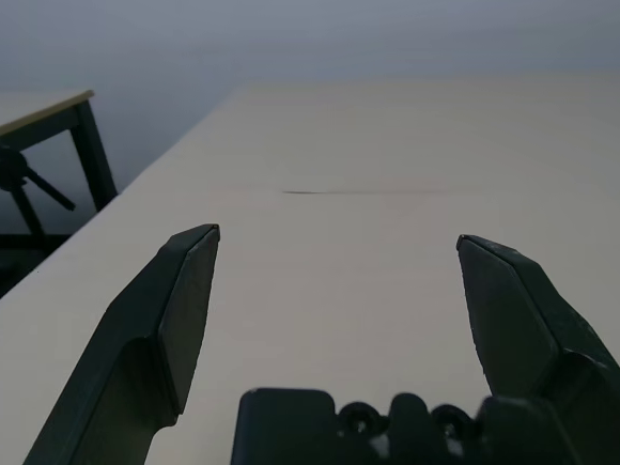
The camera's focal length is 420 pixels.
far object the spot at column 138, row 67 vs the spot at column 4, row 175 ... the spot at column 138, row 67
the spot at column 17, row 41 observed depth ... 1.149 metres
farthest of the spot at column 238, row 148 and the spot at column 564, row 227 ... the spot at column 238, row 148
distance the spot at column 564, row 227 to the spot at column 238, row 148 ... 0.393 metres
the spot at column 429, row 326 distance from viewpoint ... 0.245 metres
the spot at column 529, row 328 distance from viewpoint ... 0.086 metres
